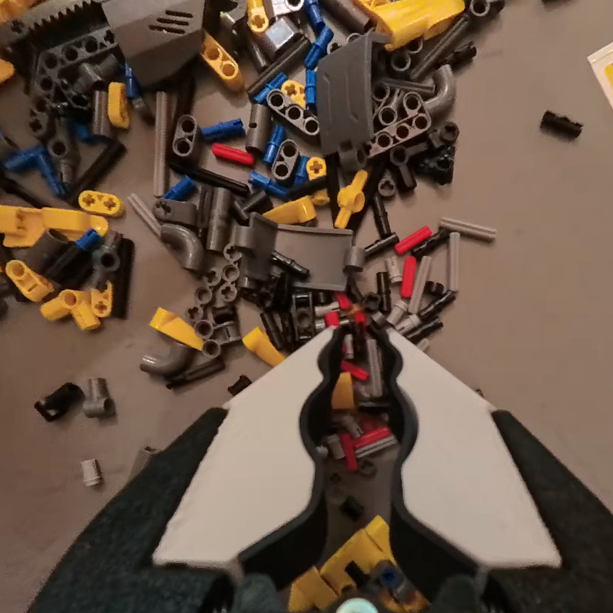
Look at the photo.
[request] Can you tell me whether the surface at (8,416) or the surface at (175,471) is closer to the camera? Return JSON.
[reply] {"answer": "surface at (175,471)"}
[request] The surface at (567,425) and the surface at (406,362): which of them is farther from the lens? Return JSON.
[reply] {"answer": "surface at (567,425)"}
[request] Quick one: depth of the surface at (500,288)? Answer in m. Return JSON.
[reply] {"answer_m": 0.158}
